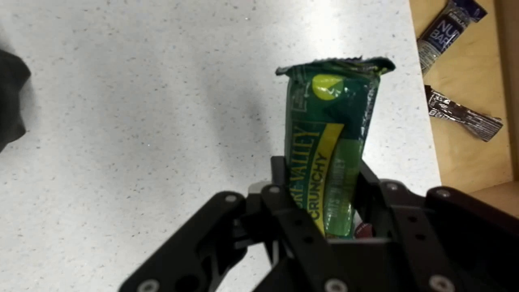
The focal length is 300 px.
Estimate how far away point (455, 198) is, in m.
0.116
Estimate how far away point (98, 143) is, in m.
0.261
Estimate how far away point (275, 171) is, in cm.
15.1
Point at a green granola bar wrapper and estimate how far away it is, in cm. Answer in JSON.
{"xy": [332, 89], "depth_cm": 12.8}
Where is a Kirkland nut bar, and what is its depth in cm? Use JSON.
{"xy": [464, 12], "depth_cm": 36.9}
